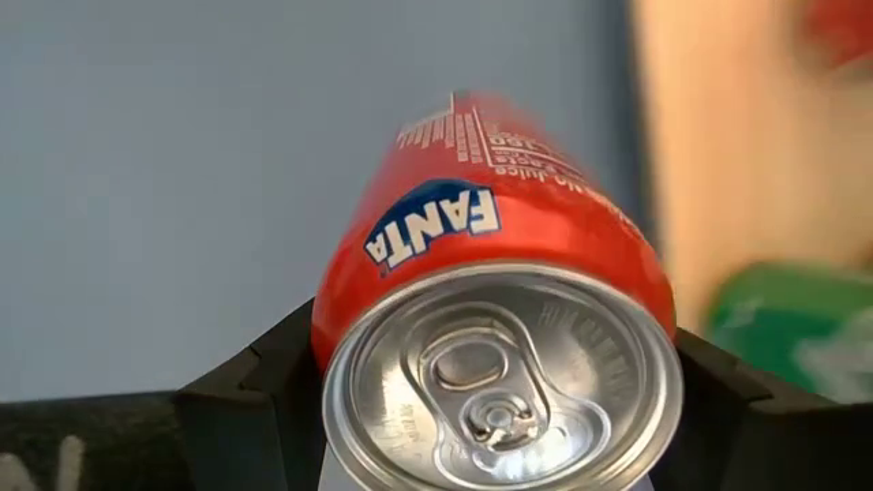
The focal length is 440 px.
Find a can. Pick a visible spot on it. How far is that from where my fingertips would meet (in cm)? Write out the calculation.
Where the fingertips would meet: at (482, 322), depth ≈ 10.9 cm
Can: at (495, 326), depth ≈ 6.7 cm
Forward = object depth − fingertip depth = 6.7 − 10.9 = -4.2 cm
Right of the fingertips ≈ -0.2 cm
Down from the fingertips ≈ -0.7 cm
Straight-line distance = √(forward² + right² + down²) = √((-4.2)² + (-0.2)² + (-0.7)²) = 4.3 cm
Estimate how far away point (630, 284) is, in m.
0.065
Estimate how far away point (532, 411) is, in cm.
7.1
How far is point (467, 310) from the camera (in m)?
0.066
